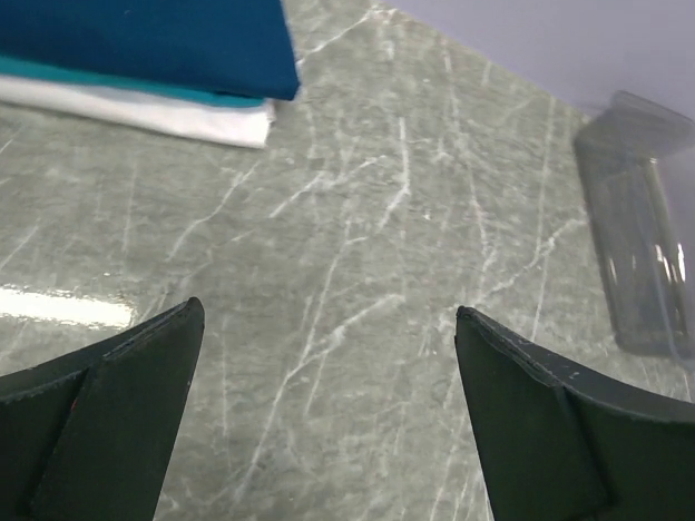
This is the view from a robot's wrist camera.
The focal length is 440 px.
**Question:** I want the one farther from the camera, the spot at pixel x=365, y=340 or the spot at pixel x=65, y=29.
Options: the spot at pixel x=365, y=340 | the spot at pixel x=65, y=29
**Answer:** the spot at pixel x=365, y=340

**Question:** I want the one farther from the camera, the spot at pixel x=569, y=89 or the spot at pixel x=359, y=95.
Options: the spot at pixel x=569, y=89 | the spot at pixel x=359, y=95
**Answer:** the spot at pixel x=569, y=89

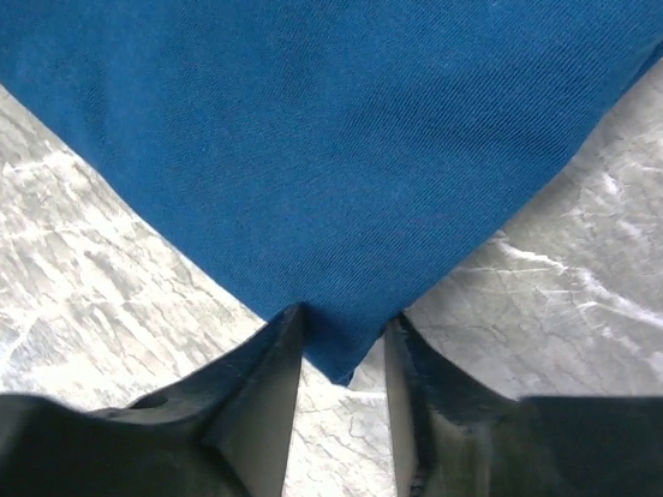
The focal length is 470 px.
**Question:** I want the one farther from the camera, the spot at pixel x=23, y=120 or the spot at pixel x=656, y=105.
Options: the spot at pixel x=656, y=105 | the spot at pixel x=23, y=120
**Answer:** the spot at pixel x=23, y=120

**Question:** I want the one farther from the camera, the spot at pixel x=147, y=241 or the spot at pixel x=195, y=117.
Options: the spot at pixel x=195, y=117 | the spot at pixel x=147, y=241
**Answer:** the spot at pixel x=147, y=241

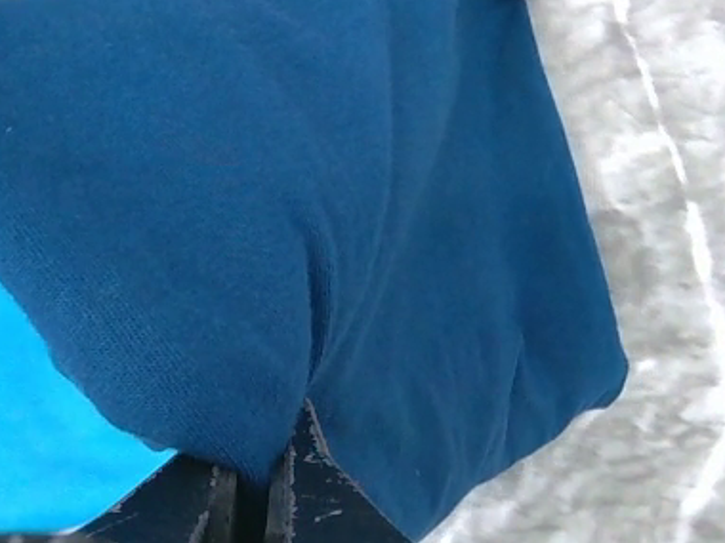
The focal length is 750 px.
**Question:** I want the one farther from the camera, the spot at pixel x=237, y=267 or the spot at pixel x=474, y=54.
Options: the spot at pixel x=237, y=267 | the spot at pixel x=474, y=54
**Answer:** the spot at pixel x=474, y=54

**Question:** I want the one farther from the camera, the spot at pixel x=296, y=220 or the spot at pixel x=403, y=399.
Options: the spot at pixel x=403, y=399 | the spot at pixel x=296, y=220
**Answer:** the spot at pixel x=403, y=399

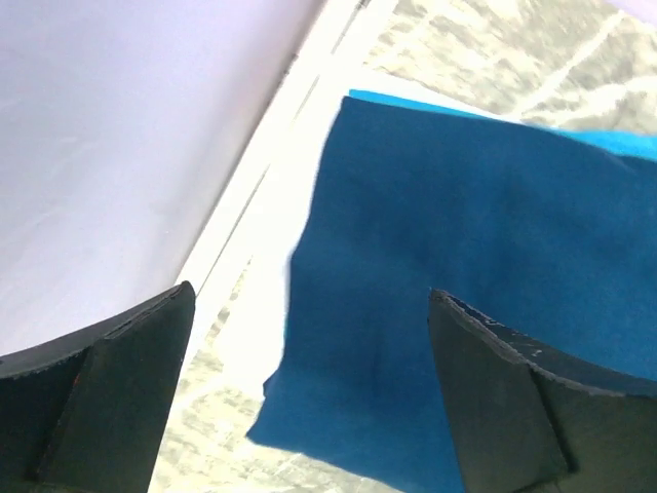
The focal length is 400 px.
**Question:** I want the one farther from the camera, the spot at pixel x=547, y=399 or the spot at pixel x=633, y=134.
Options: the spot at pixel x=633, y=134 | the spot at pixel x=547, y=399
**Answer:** the spot at pixel x=633, y=134

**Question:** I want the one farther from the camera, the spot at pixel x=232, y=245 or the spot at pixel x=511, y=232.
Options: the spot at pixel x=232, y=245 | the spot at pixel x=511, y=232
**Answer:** the spot at pixel x=232, y=245

